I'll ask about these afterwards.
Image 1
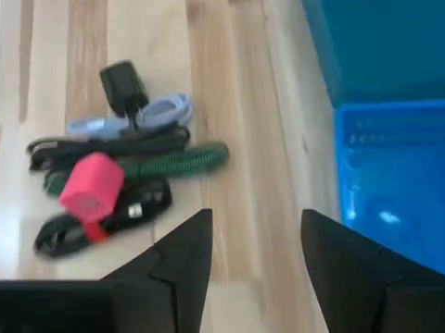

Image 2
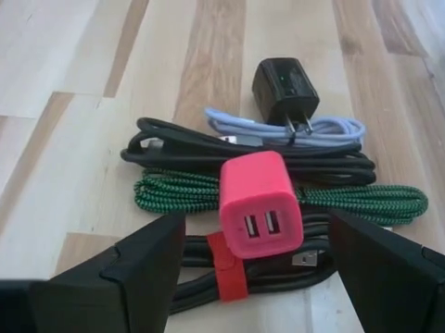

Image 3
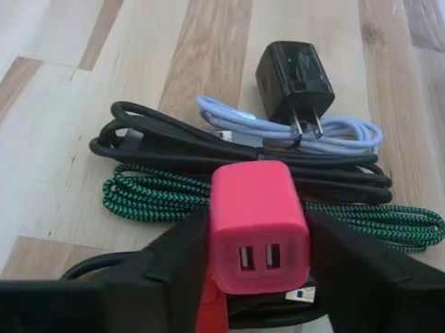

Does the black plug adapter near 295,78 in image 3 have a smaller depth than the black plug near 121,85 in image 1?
yes
